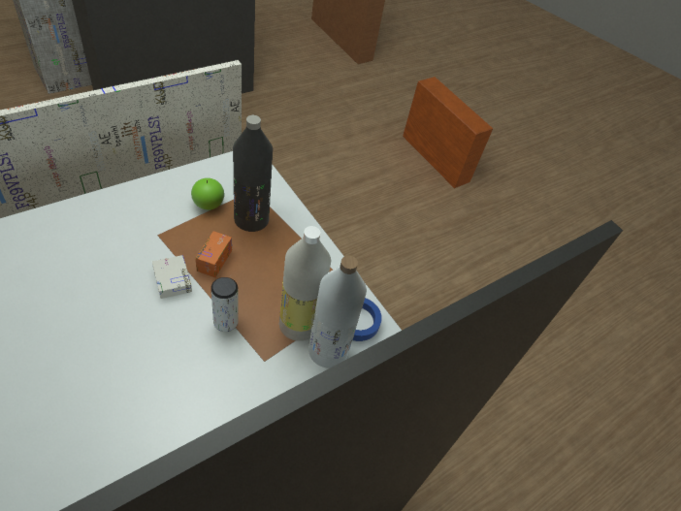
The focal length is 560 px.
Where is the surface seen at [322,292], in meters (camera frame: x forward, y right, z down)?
(1.025, -0.033, 0.068)

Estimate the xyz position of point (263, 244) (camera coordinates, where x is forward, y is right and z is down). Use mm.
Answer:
(1379, -190, -26)

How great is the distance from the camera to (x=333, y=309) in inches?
40.37

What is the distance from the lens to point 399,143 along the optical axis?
288.1cm

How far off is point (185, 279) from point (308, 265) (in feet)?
1.175

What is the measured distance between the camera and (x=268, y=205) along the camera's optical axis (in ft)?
4.477

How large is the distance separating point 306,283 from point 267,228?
39.5cm

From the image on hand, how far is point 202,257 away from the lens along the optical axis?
1.267 metres

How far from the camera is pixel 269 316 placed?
4.107 ft

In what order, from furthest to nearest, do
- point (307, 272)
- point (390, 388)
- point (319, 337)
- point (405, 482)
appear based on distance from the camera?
point (405, 482)
point (319, 337)
point (307, 272)
point (390, 388)

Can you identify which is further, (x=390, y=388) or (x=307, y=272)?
(x=307, y=272)

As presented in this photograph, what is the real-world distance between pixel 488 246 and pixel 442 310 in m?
1.995

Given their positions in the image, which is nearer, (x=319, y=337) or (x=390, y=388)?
(x=390, y=388)

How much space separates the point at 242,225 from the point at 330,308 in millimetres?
459

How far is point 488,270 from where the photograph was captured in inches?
95.07

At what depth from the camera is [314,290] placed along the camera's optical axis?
1.083 metres

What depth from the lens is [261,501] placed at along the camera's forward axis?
0.666 m
